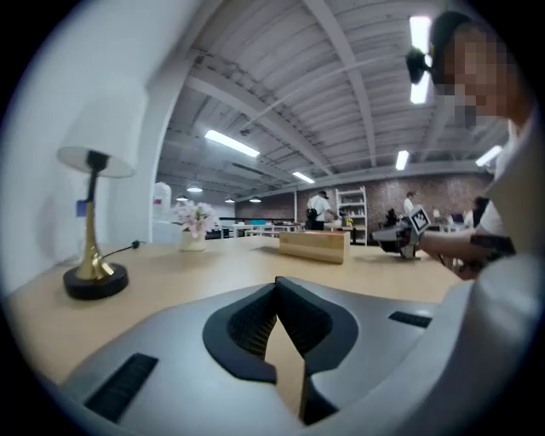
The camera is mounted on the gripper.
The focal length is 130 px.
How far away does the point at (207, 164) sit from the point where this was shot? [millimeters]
4109
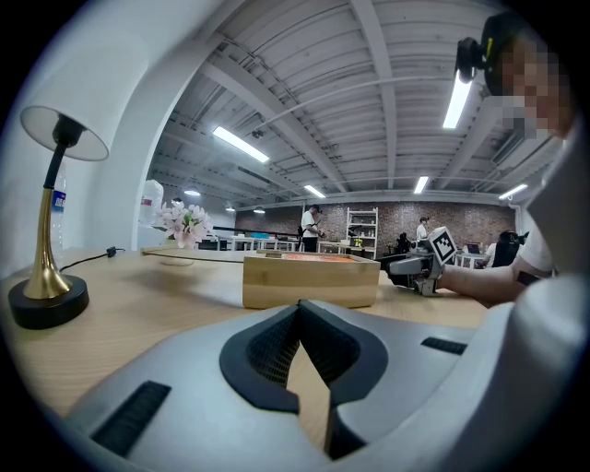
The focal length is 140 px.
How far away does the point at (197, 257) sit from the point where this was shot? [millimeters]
484
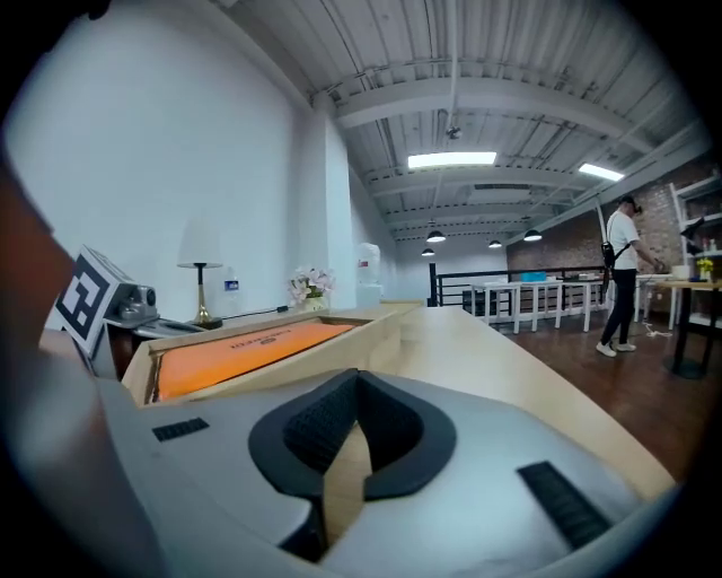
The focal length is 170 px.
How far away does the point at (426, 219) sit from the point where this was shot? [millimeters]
4331
